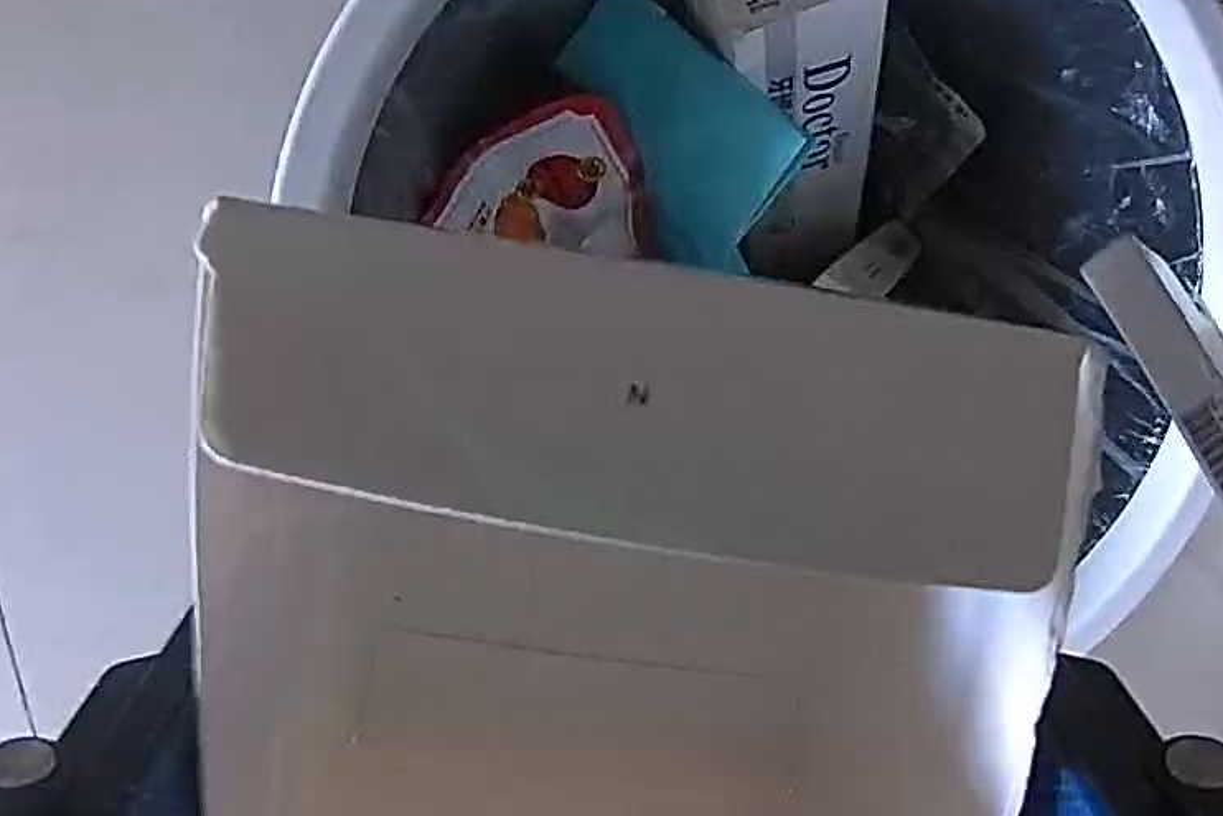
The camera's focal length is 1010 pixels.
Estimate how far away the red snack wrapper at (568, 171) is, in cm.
28.2
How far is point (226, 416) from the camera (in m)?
0.079
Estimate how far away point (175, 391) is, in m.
0.479
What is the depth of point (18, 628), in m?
0.499
